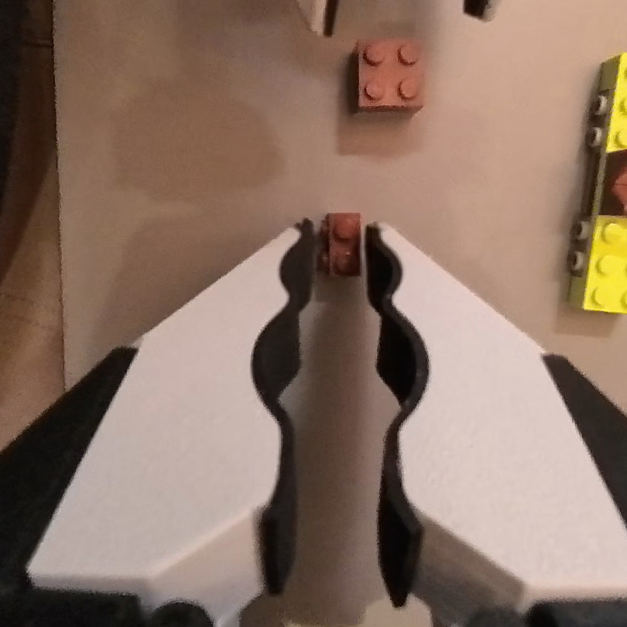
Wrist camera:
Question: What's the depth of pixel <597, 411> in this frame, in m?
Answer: 0.083 m

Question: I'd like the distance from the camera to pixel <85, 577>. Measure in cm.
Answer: 6.6 cm

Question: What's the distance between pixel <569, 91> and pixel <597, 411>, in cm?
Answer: 10.7 cm

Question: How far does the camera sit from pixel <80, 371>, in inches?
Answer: 6.6 in

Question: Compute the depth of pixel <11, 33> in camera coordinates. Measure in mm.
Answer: 140 mm

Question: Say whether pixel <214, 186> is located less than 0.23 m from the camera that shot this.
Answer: yep

